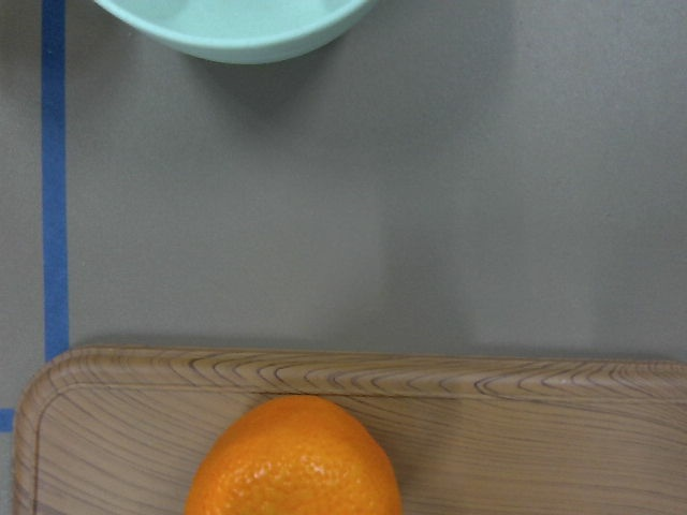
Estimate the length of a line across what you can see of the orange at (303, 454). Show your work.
Actual span ≈ 6.1 cm
Edge pixels: (207, 454), (386, 454)
Apparent span = 386 − 207 = 179 px
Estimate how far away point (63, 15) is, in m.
0.210
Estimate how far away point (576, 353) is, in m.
0.212
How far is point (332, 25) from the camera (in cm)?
15.8
